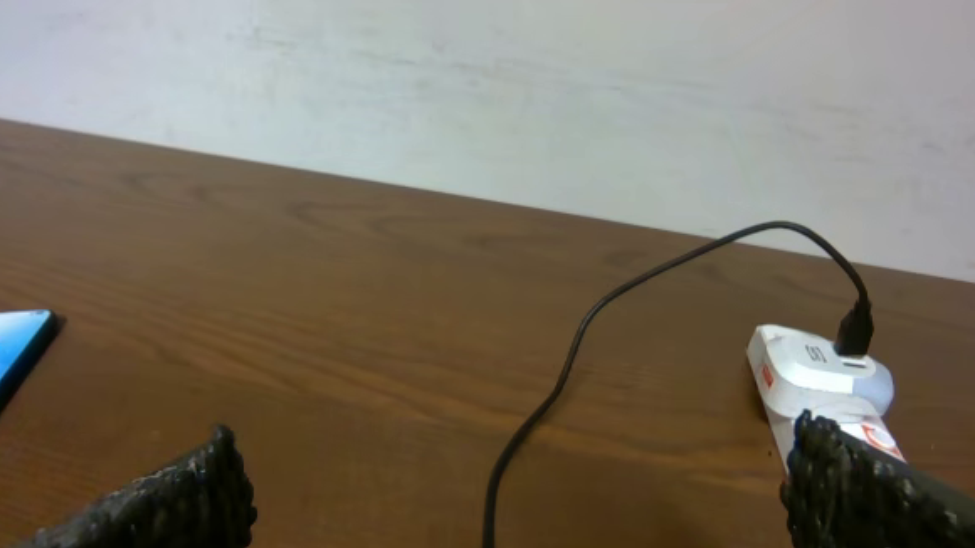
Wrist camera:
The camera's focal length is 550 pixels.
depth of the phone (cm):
34.5
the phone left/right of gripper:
left
